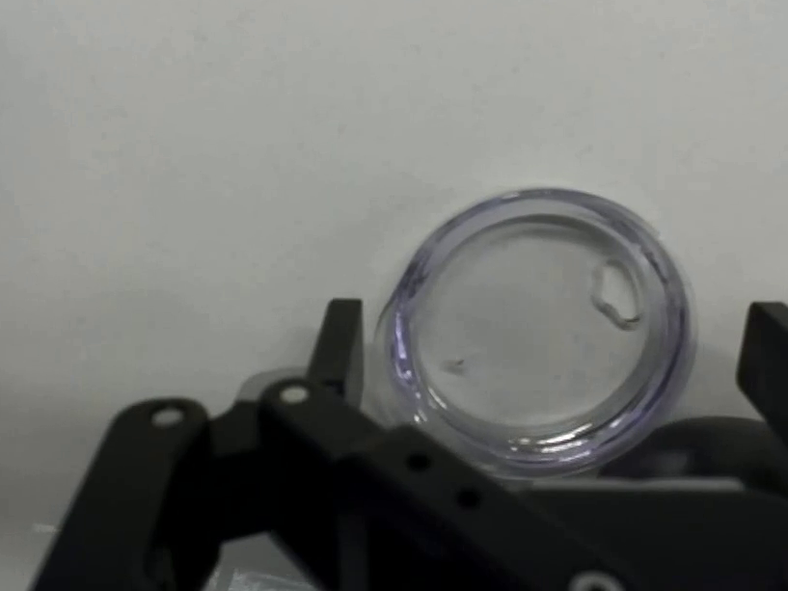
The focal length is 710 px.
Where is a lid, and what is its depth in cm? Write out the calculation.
Pixel: (536, 329)
Edges: (410, 263), (674, 399)
Apparent span = sqrt((674 - 410)**2 + (399 - 263)**2) = 297 px
Physical span ~ 8.3 cm
Distance = focal length * physical span / apparent span = 710 * 8.3 / 297 = 19.8 cm
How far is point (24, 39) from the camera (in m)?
0.169
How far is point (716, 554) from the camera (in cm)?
8.4
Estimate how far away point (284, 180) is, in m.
0.179
